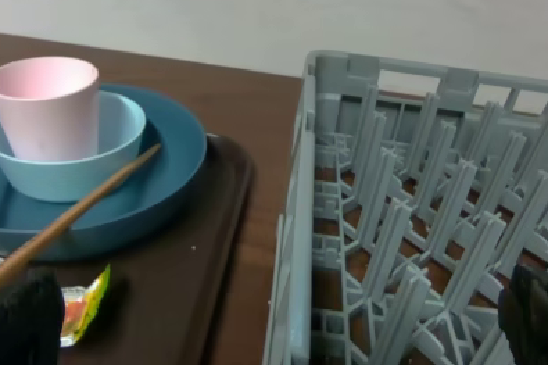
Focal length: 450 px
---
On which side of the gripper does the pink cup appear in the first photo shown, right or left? Left
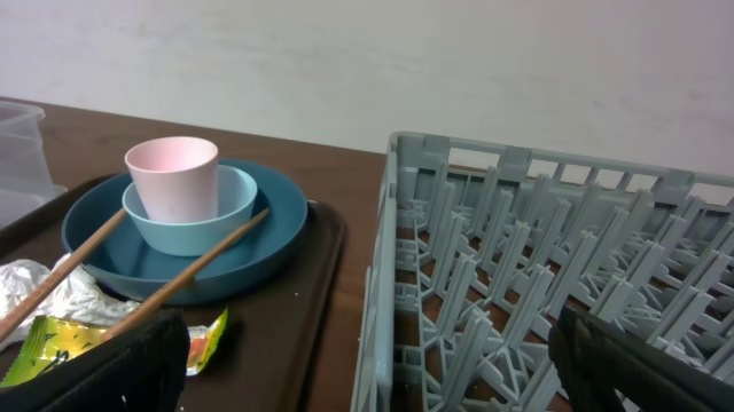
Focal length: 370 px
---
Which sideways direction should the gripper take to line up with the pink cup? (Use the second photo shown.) Left
